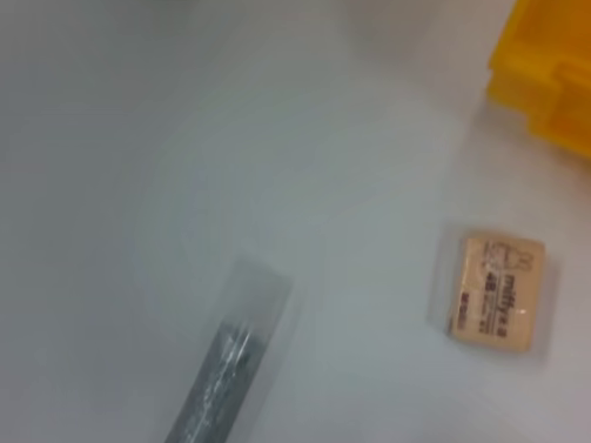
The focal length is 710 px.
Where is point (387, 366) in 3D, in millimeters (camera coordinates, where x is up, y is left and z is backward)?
(-43, -27, -211)

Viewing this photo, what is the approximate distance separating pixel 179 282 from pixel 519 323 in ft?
0.334

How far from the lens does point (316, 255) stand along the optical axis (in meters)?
0.220

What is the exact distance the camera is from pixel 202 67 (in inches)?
9.30

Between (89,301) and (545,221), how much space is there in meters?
0.142

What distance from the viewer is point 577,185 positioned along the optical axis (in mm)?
218

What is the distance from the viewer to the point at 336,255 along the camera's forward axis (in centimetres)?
21.9

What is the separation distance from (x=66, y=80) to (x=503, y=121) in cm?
14.4

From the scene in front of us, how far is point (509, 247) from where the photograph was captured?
0.208 metres

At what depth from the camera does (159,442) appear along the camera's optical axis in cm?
21.2

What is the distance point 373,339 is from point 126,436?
79mm

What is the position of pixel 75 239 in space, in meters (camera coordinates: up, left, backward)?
(-0.006, 0.070, -0.228)

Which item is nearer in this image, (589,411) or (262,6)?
(589,411)

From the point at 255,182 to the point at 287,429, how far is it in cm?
7.6

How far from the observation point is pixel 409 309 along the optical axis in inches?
8.42

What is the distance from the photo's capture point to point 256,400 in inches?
8.36

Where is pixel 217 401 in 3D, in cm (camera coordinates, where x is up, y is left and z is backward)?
(-5.3, 2.3, -20.9)

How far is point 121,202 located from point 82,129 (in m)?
0.029

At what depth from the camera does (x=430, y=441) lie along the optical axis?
8.10 inches
